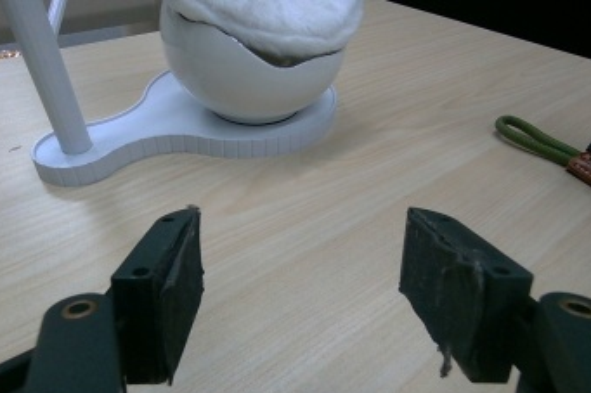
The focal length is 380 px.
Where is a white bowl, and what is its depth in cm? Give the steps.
Pixel: (252, 90)
Edges: (165, 52), (319, 94)
Size in pixels = sqrt((319 - 165)^2 + (94 - 52)^2) = 160 px
Physical size ≈ 10.8 cm
Depth = focal length * physical size / size in pixels = 380 * 10.8 / 160 = 25.6 cm
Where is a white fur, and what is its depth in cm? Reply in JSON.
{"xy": [288, 28], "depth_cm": 22.5}
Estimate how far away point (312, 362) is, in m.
0.16
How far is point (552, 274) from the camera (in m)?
0.20
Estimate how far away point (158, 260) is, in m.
0.07
